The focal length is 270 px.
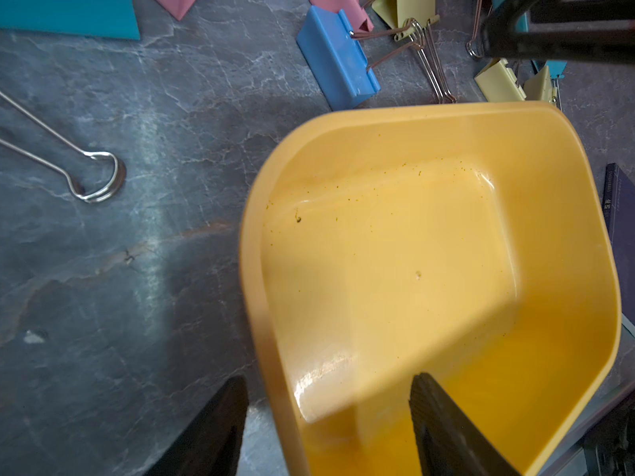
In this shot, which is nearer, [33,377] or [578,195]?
[33,377]

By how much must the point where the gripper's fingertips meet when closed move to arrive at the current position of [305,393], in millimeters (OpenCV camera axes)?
(-11, 28, 48)

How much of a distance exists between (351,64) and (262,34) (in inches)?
2.15

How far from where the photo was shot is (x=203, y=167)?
13.8 cm

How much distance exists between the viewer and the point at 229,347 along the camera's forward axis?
133 mm

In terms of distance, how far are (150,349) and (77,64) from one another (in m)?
0.12

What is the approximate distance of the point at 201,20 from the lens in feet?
0.47

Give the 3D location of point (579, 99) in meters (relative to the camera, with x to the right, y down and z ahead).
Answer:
(0.348, -0.171, 0.335)

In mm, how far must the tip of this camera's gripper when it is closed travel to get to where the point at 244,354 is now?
58

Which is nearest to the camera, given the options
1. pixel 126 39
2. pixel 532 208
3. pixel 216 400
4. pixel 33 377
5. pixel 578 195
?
pixel 216 400

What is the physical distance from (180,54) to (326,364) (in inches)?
6.77

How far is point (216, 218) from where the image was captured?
13.7 cm

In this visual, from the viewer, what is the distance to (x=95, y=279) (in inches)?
4.55

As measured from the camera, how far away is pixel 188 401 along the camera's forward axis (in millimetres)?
124

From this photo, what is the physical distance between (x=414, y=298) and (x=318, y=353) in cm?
7.7

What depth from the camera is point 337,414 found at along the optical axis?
149 mm

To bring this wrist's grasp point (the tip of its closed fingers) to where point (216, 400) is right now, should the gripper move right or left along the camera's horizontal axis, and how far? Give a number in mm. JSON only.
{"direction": "left", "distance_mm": 35}

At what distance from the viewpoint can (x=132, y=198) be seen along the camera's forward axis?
12.4 cm

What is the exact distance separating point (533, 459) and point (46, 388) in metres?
0.21

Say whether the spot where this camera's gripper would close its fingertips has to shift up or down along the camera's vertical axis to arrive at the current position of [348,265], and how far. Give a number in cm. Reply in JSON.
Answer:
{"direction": "up", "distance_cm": 3.4}

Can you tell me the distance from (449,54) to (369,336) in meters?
0.24

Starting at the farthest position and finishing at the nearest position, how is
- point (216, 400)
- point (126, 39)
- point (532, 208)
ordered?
point (532, 208)
point (126, 39)
point (216, 400)

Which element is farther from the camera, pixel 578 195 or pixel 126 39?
pixel 578 195

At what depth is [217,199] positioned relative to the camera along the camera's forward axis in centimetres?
13.9

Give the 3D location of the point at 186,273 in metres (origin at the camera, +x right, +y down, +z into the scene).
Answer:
(-0.061, 0.016, 0.129)

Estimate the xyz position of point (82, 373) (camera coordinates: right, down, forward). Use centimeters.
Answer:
(-9.3, 5.1, 11.1)

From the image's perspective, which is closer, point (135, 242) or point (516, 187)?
point (135, 242)
